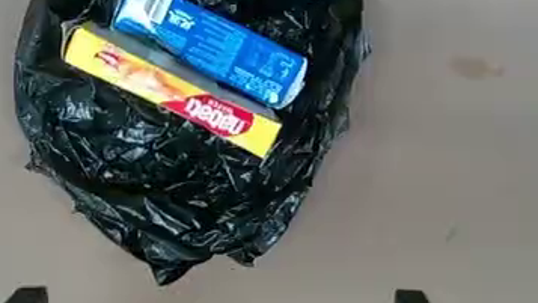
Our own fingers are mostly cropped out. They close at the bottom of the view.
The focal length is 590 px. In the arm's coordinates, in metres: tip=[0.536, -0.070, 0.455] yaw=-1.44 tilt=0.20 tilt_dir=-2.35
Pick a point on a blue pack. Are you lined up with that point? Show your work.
Blue pack: at (208, 44)
Where the gripper would land: (200, 44)
Offset right in the image ≈ 0.008 m
Offset up in the image ≈ -0.001 m
Image right, in the arm's axes = (cos(yaw), sin(yaw)) = (cos(-1.44), sin(-1.44)) = (0.130, -0.991)
Image up, in the arm's axes = (-sin(yaw), cos(yaw)) = (0.991, 0.130)
Move = offset right × image right + offset up × image up = 0.008 × (0.130, -0.991) + (-0.001) × (0.991, 0.130) = (0.000, -0.008) m
Target = tip + move = (0.536, -0.070) + (0.000, -0.008) = (0.536, -0.078) m
Length of the move = √(0.000² + (-0.008)²) = 0.008 m
Lined up (within 0.02 m)? 0.008 < 0.02, so yes
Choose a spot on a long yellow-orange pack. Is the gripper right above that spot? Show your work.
Long yellow-orange pack: at (171, 91)
Where the gripper would land: (200, 44)
Offset right in the image ≈ -0.027 m
Offset up in the image ≈ -0.035 m
Image right, in the arm's axes = (cos(yaw), sin(yaw)) = (cos(-1.44), sin(-1.44)) = (0.130, -0.991)
Image up, in the arm's axes = (-sin(yaw), cos(yaw)) = (0.991, 0.130)
Move = offset right × image right + offset up × image up = -0.027 × (0.130, -0.991) + (-0.035) × (0.991, 0.130) = (-0.038, 0.022) m
Target = tip + move = (0.536, -0.070) + (-0.038, 0.022) = (0.498, -0.048) m
Length of the move = √((-0.038)² + 0.022²) = 0.044 m
Lined up (within 0.02 m)? 0.044 ≥ 0.02, so no
